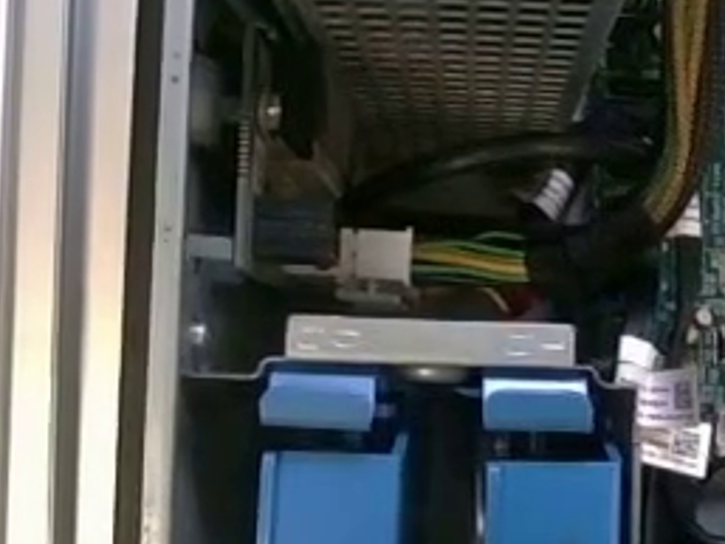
Let me check the distance from the white connector at (370, 260) to point (692, 159). Roughly is fine. -> About 3 inches
Which is farther away in this picture, point (351, 190) or point (246, 139)? -> Point (351, 190)
Would you say the white connector at (370, 260) is behind point (334, 398), depth-wise, from the camera's view? (Y/N) -> Y
what is distance of point (692, 159) to the camera
Roughly is fine. -> About 9 inches
How far away from the viewer does point (148, 500) sit? Roughly is fine. -> About 6 inches
